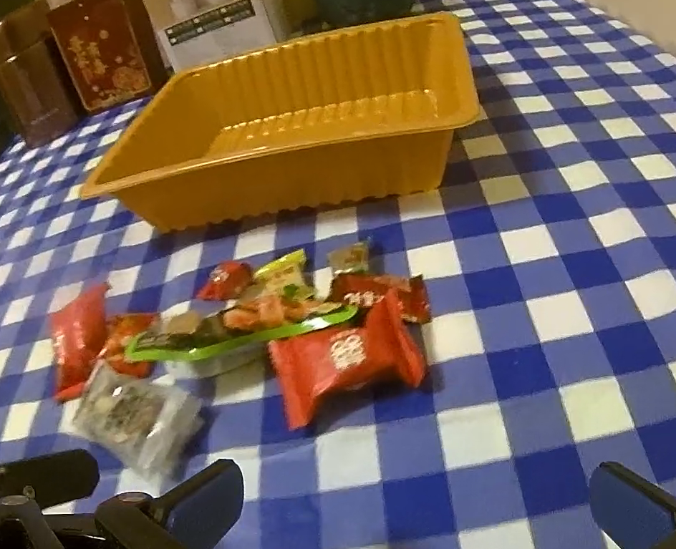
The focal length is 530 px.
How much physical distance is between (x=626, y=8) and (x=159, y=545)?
0.659 metres

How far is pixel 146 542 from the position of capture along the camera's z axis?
0.072 metres

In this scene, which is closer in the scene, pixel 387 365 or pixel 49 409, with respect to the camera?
pixel 387 365

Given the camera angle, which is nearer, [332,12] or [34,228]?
[34,228]

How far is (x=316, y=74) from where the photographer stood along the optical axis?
463 mm

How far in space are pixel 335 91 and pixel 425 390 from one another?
12.71 inches

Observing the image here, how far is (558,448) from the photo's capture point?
0.196 m

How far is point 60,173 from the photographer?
560 millimetres

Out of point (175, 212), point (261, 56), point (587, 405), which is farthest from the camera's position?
point (261, 56)

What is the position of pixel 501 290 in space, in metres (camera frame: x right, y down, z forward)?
(0.084, 0.008, 0.267)

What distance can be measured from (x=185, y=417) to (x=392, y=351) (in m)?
0.104

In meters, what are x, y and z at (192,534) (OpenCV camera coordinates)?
(-0.031, 0.051, 0.096)

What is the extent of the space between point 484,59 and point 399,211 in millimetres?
251

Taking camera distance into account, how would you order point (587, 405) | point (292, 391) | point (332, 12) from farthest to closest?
1. point (332, 12)
2. point (292, 391)
3. point (587, 405)

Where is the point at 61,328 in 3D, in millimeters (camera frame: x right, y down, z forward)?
(-175, 29, 303)

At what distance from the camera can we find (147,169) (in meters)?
0.408

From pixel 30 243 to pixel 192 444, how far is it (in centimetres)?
33.5

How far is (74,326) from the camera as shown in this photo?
0.301 meters

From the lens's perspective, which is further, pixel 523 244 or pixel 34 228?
pixel 34 228

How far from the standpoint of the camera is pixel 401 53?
17.33 inches

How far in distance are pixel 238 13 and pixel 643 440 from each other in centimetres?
58.5

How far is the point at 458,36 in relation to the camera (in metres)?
0.374

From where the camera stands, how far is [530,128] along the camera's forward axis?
1.232 feet
